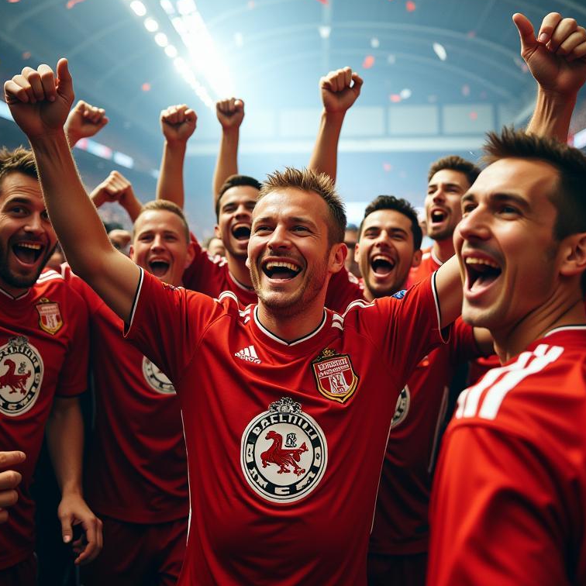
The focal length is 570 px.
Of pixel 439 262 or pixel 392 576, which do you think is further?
pixel 439 262

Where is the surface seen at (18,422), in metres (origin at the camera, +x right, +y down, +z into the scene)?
(-1.19, 0.56, 2.50)

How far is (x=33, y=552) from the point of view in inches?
103

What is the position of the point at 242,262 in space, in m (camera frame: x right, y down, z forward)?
(-0.30, -0.18, 3.36)

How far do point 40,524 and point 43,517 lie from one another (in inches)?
1.7

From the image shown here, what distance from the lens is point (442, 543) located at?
105 centimetres

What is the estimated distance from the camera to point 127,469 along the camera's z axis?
115 inches

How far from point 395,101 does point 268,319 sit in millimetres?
33312

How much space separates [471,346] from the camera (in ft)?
8.64

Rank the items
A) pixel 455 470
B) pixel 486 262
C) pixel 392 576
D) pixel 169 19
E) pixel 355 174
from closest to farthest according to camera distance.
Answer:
1. pixel 455 470
2. pixel 486 262
3. pixel 392 576
4. pixel 169 19
5. pixel 355 174

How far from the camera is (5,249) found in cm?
254

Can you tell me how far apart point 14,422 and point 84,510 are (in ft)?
1.59

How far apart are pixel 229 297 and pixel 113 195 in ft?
5.86

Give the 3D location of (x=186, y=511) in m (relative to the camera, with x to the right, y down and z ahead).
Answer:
(-0.54, 1.11, 2.92)

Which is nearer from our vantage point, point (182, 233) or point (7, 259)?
point (7, 259)

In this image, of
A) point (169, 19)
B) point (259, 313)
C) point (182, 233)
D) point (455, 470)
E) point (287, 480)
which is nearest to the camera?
point (455, 470)

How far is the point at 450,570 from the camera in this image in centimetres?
100

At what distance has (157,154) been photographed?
3277 centimetres

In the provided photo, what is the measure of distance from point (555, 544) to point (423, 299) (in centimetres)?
126

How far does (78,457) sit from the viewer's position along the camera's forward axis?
9.21ft

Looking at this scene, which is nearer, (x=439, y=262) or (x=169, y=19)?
(x=439, y=262)

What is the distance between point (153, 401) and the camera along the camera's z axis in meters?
2.91

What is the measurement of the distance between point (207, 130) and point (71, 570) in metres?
33.0
